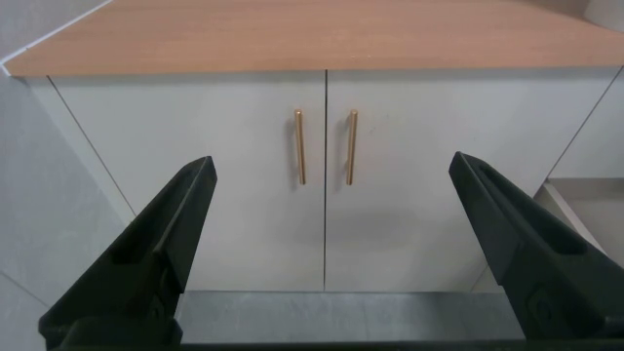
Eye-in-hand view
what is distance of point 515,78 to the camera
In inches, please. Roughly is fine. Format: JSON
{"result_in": 15}
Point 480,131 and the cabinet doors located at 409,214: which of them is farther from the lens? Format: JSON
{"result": "cabinet doors located at 409,214"}
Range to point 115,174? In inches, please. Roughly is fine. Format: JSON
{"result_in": 19}
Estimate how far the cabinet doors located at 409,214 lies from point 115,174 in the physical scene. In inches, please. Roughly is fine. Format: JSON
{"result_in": 20}
